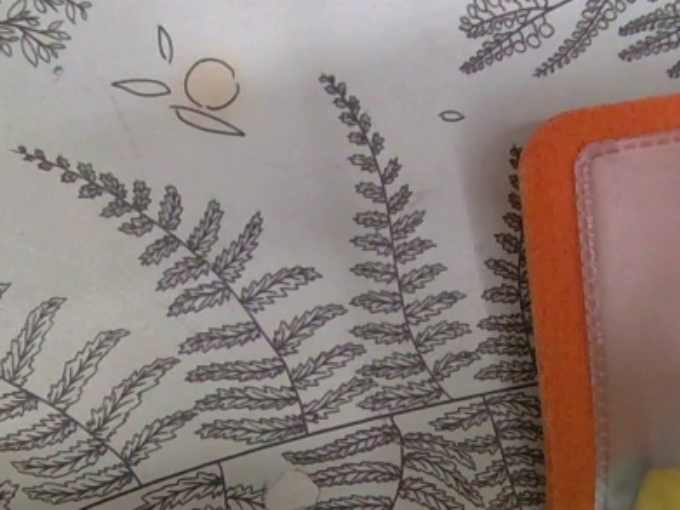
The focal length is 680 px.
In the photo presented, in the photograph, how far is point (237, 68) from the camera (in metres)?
0.094

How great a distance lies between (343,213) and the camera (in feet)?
0.312

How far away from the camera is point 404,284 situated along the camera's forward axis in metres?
0.096

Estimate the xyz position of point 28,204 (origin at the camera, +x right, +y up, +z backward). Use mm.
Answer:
(-43, 7, -91)

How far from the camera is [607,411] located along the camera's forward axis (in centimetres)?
9.3

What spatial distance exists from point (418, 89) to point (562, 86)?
2.0cm

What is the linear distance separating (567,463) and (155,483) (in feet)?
0.186

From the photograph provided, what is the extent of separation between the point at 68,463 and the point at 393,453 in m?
0.046

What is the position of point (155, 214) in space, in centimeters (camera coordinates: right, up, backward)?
(-2.6, 0.6, -9.3)

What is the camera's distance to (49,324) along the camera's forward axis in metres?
0.092

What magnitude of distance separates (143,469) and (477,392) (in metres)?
0.048

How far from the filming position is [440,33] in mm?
96

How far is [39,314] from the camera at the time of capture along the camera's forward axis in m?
0.091

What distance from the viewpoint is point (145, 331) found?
0.305ft
